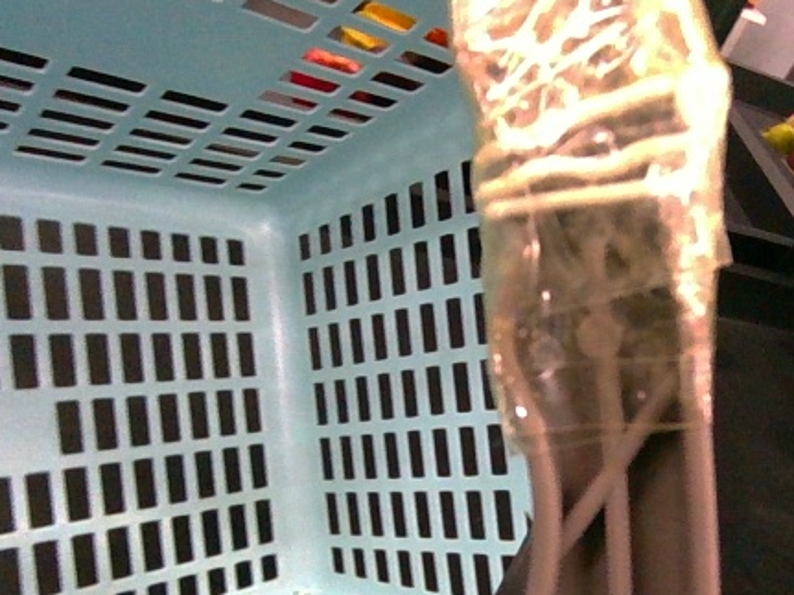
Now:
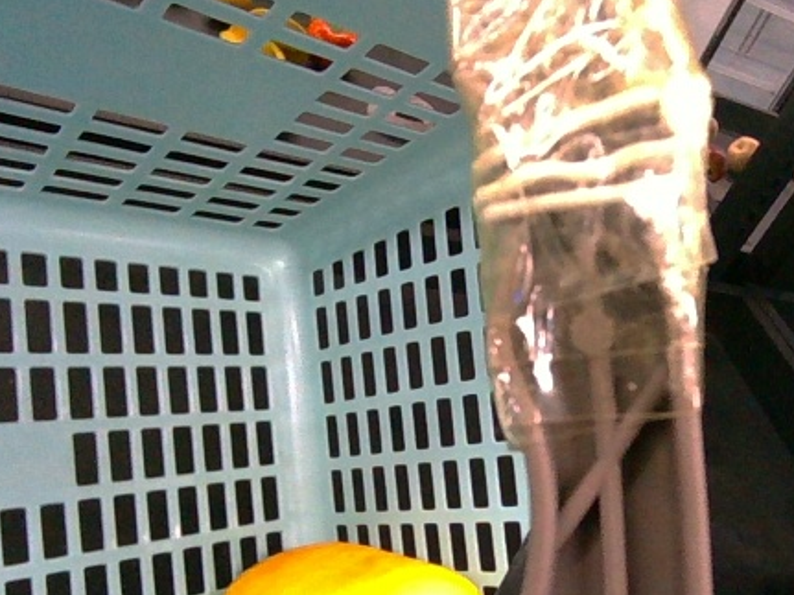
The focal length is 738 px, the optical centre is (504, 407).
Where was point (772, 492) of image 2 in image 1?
out of view
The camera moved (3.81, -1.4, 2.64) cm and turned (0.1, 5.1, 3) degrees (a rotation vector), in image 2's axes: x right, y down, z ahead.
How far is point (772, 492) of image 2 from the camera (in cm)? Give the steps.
Same point in image 1: out of view, so can't triangulate
Estimated depth ≈ 86.9 cm
